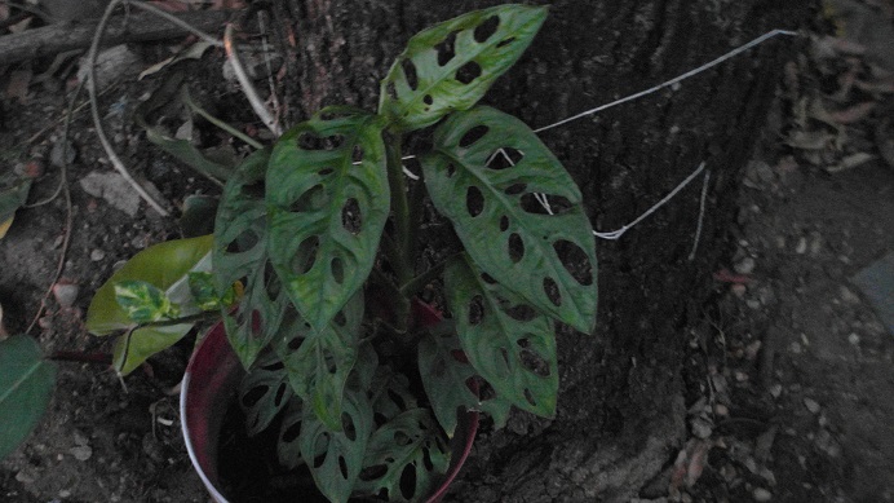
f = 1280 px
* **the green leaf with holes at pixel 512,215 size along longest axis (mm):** 146
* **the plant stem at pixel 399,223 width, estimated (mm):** 8
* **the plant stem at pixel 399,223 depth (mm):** 801
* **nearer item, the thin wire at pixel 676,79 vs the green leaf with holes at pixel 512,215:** green leaf with holes
